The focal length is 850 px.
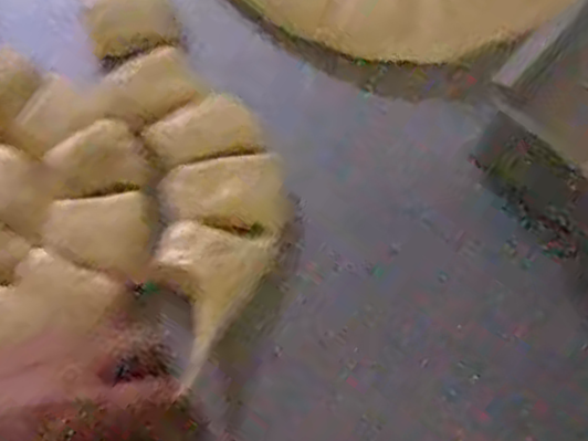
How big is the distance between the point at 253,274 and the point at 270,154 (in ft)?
0.21

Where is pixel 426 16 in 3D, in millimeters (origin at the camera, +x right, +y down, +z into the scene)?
(72, -111, 477)

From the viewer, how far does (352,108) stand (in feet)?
1.48

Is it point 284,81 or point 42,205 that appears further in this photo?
point 284,81

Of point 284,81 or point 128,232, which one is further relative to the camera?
point 284,81

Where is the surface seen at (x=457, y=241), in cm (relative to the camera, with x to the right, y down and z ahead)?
(8.0, 1.1, 42.7)

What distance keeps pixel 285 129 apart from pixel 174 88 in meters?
0.06

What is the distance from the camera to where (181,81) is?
0.45 meters

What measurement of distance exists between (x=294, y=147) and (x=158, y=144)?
0.07m

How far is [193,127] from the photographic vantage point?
1.428 ft

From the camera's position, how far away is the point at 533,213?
1.385ft

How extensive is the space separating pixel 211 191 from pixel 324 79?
9.1 cm

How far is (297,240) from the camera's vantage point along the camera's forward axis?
42.1 cm

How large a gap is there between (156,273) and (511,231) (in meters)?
0.17

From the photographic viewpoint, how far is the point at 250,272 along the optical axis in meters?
0.41

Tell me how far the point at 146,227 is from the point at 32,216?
0.06 metres

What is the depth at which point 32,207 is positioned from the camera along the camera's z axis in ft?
1.33

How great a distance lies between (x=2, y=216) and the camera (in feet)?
1.32

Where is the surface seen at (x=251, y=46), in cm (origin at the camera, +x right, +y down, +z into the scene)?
(-2.3, -9.3, 46.5)

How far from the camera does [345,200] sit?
16.88 inches

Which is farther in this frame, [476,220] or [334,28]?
[334,28]
